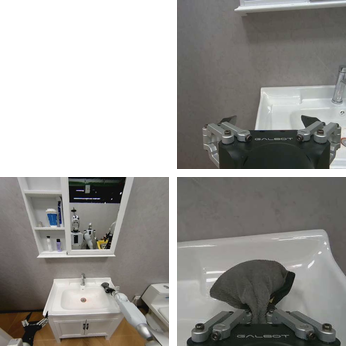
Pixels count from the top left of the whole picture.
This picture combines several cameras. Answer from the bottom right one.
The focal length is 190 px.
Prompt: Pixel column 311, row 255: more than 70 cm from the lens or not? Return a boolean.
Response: false

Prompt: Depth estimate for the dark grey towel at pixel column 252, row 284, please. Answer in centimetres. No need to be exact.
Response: 19 cm

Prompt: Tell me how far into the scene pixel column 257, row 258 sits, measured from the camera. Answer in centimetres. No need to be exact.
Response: 31 cm

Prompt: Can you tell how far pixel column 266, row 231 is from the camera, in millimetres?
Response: 329 mm

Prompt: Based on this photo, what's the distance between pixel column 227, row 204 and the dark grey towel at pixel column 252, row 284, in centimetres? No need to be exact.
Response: 16 cm

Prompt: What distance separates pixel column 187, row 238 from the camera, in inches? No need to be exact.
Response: 13 in

